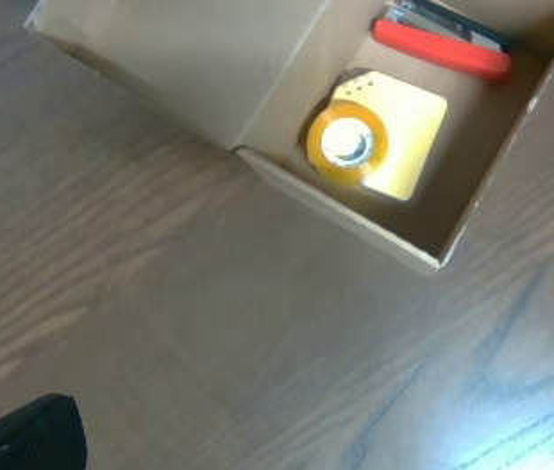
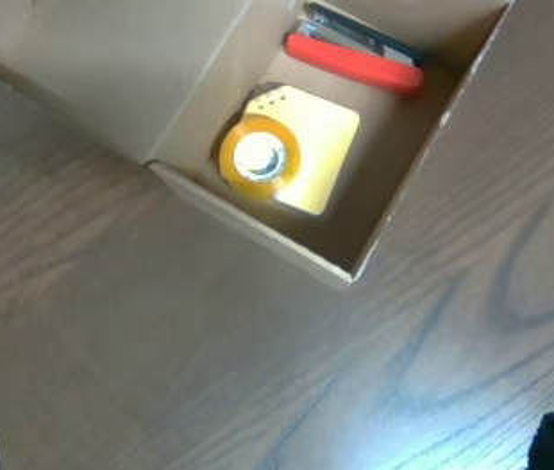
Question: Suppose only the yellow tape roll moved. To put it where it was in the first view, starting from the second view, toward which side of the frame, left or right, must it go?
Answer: right

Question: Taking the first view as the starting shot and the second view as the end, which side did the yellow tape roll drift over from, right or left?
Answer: right

